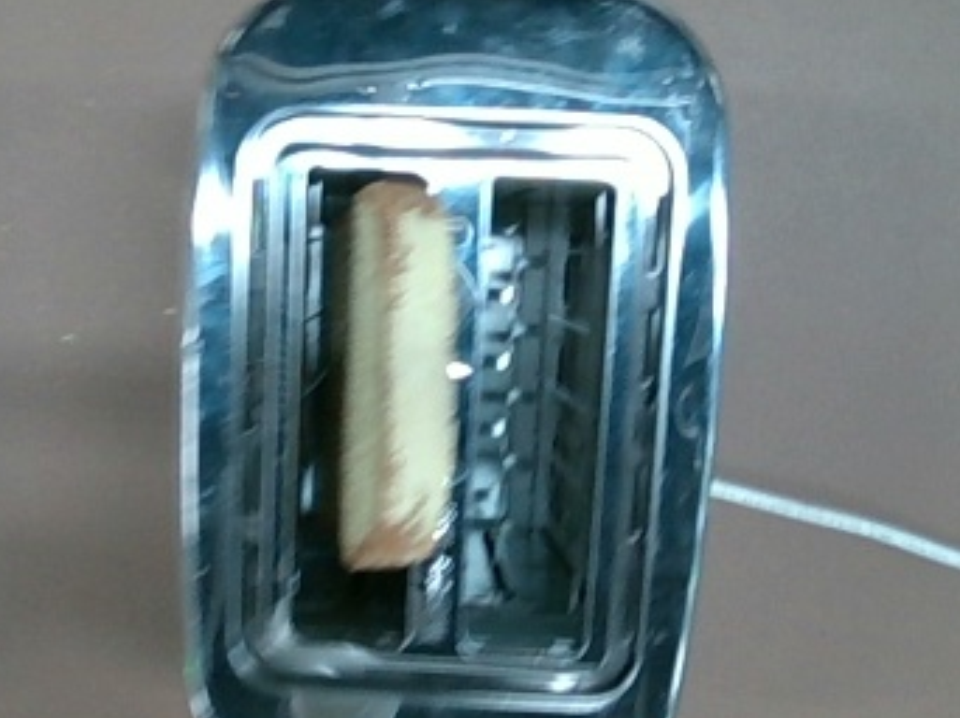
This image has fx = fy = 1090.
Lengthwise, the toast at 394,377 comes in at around 10.6 cm.
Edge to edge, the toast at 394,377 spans 3.1 cm.
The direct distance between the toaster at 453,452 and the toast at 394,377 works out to 2.9 cm.
